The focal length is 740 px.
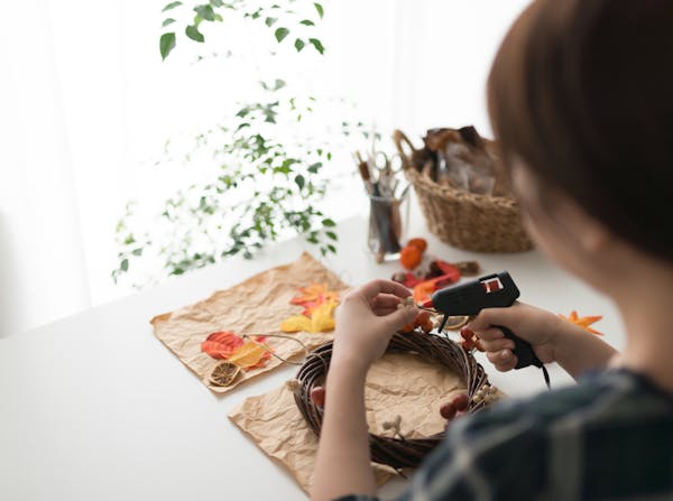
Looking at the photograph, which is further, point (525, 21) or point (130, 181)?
point (130, 181)

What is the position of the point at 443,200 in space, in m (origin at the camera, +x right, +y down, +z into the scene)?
(0.18, -0.09, 1.27)

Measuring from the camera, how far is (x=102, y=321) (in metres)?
1.12

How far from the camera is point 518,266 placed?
1.27m

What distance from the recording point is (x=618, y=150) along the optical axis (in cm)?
43

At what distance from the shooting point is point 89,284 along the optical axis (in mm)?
1652

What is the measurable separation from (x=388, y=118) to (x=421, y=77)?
5.9 inches

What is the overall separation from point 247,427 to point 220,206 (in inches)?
33.0

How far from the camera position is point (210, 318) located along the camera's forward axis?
3.69 feet

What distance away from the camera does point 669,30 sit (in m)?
0.42

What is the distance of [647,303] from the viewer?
502 mm

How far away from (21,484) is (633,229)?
730 mm

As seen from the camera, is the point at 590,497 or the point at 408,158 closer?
the point at 590,497

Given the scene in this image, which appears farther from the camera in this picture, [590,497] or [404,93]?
[404,93]

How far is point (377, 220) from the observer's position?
128 centimetres

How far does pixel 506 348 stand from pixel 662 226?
0.49 meters

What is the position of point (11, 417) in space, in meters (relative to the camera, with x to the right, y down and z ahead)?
(-0.41, 0.21, 0.94)

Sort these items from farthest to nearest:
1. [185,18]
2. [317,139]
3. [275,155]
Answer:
[317,139]
[185,18]
[275,155]

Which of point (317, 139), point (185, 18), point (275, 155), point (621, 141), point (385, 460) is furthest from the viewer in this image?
point (317, 139)

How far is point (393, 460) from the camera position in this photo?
0.83 m

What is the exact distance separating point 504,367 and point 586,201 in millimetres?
499

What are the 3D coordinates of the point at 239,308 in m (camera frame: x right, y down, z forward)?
(-0.15, 0.09, 1.15)

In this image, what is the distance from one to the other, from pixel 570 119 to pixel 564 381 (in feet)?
2.03
